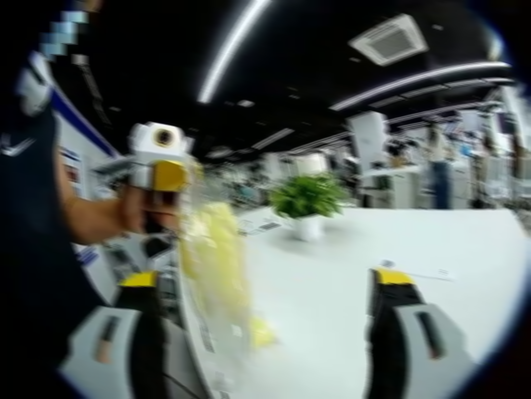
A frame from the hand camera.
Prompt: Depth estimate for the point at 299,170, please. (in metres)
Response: 5.80m

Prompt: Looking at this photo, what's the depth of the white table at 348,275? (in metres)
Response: 0.47m

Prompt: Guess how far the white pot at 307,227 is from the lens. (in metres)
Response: 0.81m

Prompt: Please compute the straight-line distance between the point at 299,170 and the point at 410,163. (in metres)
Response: 3.58m

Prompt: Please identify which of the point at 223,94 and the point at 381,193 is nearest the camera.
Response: the point at 223,94

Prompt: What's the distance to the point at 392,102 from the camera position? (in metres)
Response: 3.66m

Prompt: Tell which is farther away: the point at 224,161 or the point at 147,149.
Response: the point at 224,161

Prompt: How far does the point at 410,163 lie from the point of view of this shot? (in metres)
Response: 3.31m

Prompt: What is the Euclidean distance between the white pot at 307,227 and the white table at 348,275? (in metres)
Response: 0.36m

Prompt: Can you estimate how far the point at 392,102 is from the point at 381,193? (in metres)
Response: 2.89m

